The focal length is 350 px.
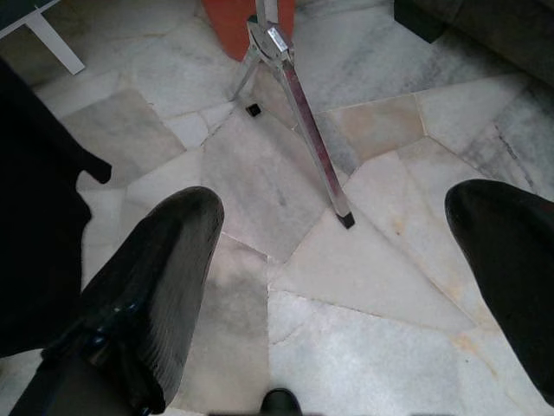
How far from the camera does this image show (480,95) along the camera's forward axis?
793mm

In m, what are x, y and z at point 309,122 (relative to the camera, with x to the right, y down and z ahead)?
(0.045, -0.121, 0.526)

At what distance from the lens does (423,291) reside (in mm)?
648

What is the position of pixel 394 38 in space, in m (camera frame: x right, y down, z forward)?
(0.284, -0.407, 0.864)

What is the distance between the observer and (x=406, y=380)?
0.598 m

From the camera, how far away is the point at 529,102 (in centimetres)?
78.0

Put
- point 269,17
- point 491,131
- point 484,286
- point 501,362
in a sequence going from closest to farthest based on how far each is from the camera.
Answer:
point 484,286
point 269,17
point 501,362
point 491,131

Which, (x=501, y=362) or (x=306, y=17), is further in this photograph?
(x=306, y=17)

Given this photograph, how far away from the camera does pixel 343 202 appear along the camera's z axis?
640mm

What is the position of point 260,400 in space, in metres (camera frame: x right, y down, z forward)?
(-0.033, 0.339, 0.602)

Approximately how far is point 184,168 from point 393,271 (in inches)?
19.10

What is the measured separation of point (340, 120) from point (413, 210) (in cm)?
25.3

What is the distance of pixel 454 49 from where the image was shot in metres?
0.844

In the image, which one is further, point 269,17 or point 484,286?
point 269,17

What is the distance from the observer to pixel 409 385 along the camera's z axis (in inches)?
23.44

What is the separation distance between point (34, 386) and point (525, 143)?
2.953ft

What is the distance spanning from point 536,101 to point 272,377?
0.807 metres

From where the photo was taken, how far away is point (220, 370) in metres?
0.624

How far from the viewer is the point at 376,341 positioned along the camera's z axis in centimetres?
62.3

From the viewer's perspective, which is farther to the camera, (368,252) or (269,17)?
(368,252)

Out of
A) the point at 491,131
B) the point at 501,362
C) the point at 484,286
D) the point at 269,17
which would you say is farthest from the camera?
the point at 491,131

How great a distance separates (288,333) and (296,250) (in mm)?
153

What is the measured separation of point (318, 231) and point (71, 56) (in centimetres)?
73.4
